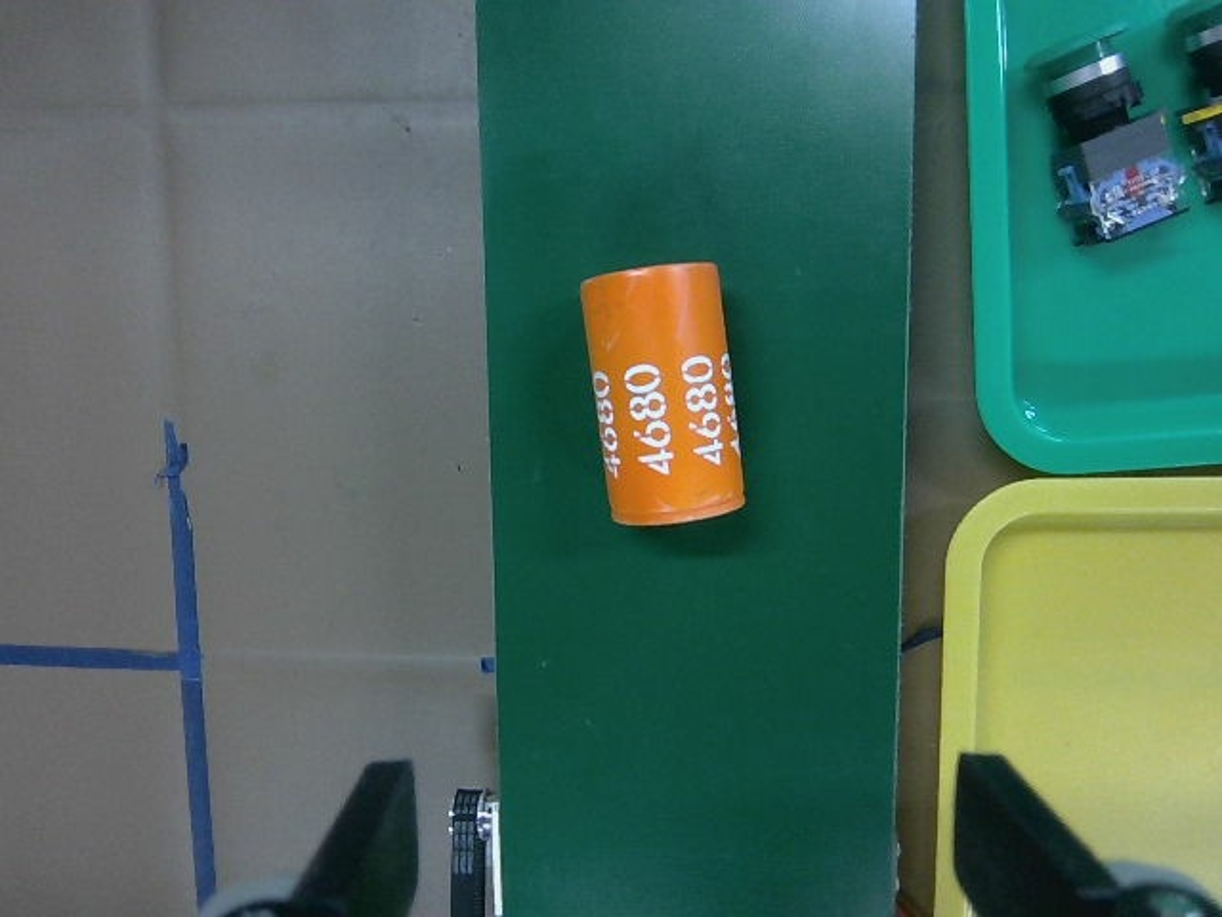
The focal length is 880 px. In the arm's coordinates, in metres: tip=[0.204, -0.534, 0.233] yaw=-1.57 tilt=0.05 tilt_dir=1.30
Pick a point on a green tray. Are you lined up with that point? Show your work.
Green tray: at (1096, 335)
Going straight down, the gripper lands at: (670, 582)
Offset right in the picture ≈ 0.181 m
Offset up in the picture ≈ 0.089 m
Picture right, in the arm's axes = (cos(yaw), sin(yaw)) = (cos(-1.57), sin(-1.57)) = (0.001, -1.000)
Picture up, in the arm's axes = (-sin(yaw), cos(yaw)) = (1.000, 0.001)
Move = offset right × picture right + offset up × picture up = 0.181 × (0.001, -1.000) + 0.089 × (1.000, 0.001) = (0.089, -0.181) m
Target = tip + move = (0.204, -0.534) + (0.089, -0.181) = (0.293, -0.715) m
Length of the move = √(0.089² + (-0.181)²) = 0.202 m
Lined up (within 0.02 m)? 0.202 ≥ 0.02, so no
